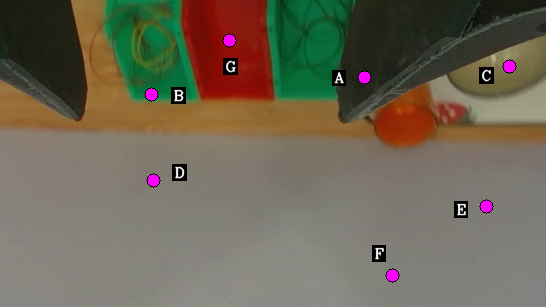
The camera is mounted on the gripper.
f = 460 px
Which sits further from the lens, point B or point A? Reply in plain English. Point B is deeper.
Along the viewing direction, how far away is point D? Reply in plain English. Point D sits about 829 millimetres away.
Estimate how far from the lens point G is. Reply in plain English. 742 millimetres from the camera.
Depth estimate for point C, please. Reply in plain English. It's roughly 680 millimetres from the lens.
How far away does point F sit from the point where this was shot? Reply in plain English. Approximately 670 millimetres.
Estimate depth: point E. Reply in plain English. Point E sits about 743 millimetres away.
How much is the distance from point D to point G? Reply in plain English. 289 millimetres or so.
